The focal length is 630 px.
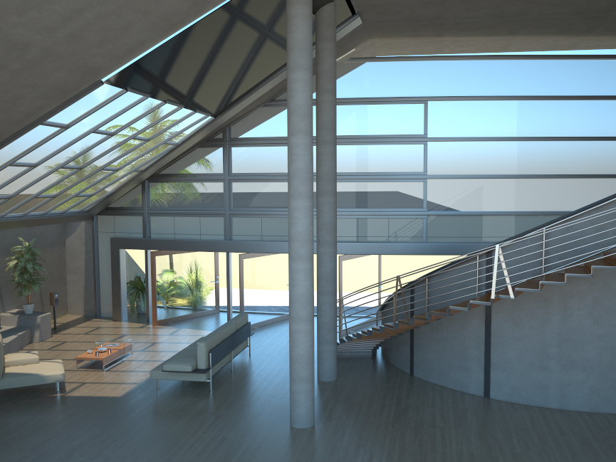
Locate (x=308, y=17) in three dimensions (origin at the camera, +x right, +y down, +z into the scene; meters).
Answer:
(0.01, -3.08, 9.14)

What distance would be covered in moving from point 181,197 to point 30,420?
25.4 ft

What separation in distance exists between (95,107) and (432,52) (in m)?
9.36

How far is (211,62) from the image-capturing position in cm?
1119

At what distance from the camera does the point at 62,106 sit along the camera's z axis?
983 cm

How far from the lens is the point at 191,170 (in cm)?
1651

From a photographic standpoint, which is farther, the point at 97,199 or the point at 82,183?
the point at 97,199

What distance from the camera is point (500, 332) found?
10511 millimetres

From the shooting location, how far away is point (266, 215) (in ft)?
52.4

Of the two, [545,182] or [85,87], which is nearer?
[85,87]

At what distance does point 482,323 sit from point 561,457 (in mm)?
2818

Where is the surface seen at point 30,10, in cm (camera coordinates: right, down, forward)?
(-304, -243, 709)

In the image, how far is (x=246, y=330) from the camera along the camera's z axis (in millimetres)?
13376

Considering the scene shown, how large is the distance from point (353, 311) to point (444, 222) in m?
3.17

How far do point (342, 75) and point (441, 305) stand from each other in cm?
668

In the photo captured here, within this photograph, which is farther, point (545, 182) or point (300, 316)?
point (545, 182)

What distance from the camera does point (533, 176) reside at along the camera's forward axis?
15.0 metres

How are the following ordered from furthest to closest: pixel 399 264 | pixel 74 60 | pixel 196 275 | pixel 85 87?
pixel 399 264
pixel 196 275
pixel 85 87
pixel 74 60

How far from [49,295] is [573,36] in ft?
49.0

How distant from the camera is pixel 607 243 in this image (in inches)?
383

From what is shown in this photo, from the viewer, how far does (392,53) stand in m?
16.6

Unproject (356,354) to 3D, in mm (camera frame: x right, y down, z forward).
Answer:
(1054, 2678, 13669)

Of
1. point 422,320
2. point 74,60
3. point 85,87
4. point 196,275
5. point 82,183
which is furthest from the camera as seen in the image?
point 196,275
